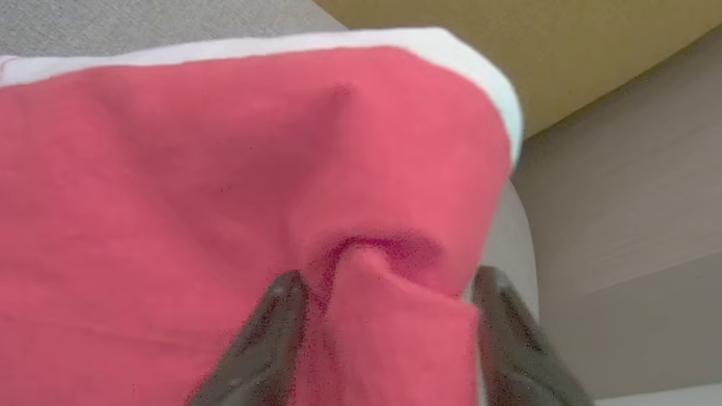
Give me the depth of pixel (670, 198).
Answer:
379 mm
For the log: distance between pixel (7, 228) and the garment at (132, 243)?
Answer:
33 mm
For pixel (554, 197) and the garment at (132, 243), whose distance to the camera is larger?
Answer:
pixel (554, 197)
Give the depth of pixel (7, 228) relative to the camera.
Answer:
140 mm
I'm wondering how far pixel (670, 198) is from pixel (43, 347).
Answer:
405 mm
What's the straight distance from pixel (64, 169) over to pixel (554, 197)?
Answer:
426 mm
